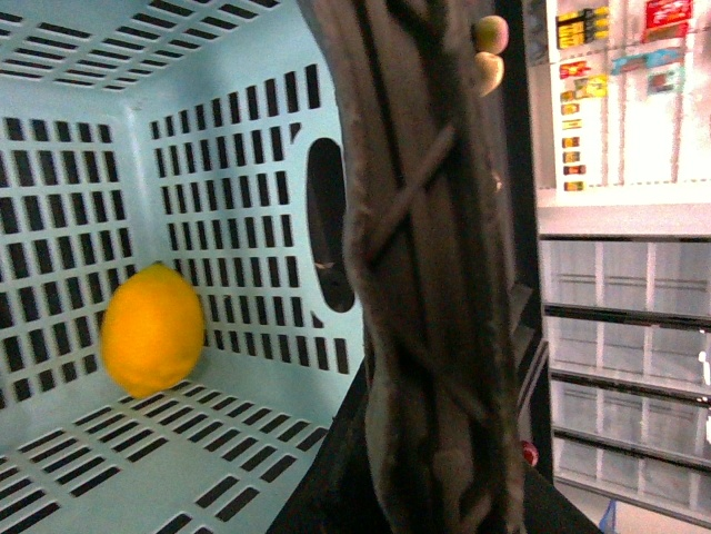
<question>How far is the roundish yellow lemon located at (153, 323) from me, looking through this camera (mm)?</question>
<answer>Somewhere near 298mm.</answer>
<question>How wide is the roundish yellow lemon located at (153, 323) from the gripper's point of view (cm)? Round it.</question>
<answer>Looks like 8cm.</answer>
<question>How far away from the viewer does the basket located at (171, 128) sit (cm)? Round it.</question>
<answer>It's 30cm away.</answer>
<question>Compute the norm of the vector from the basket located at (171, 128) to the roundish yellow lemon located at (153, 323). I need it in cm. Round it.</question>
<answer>It comes to 13cm.</answer>
